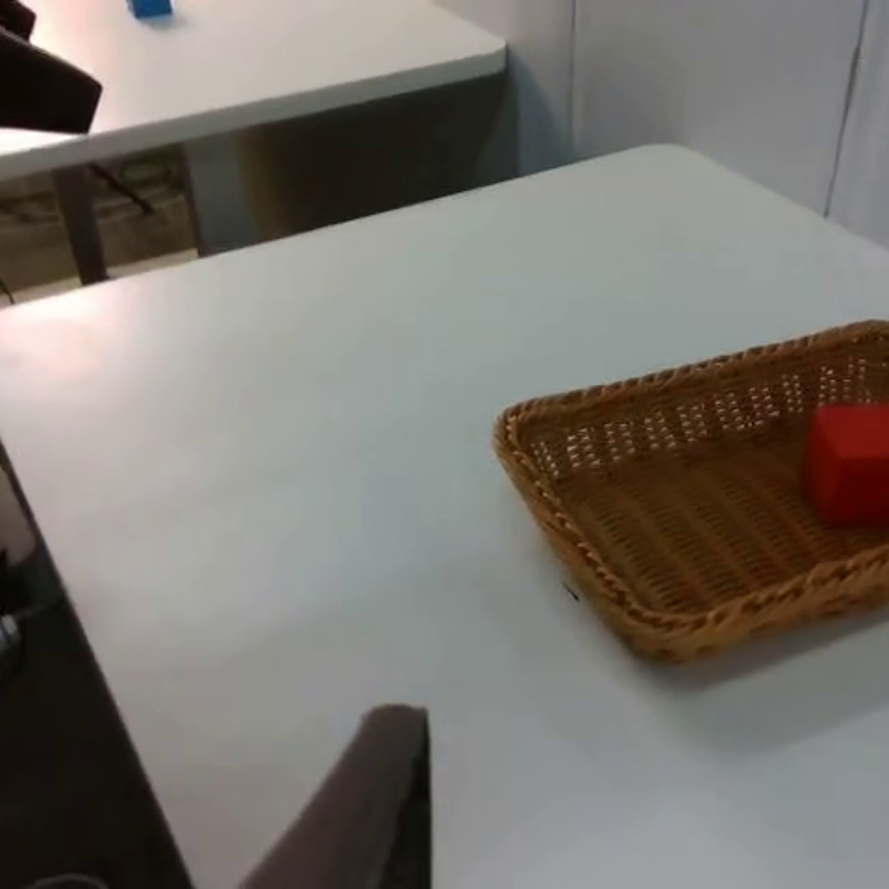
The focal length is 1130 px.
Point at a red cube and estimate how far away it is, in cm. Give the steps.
Position in the image: (869, 462)
Opposite edges: (868, 404), (868, 525)
Span in the image = 525 - 404 = 121 px
Physical span ≈ 6.7 cm
Depth = focal length * physical span / span in the image = 1130 * 6.7 / 121 = 62.6 cm
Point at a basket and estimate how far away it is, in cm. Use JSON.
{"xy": [658, 480], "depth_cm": 66.7}
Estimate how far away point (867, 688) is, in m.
0.560
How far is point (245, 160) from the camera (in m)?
1.331
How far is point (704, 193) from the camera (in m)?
1.014
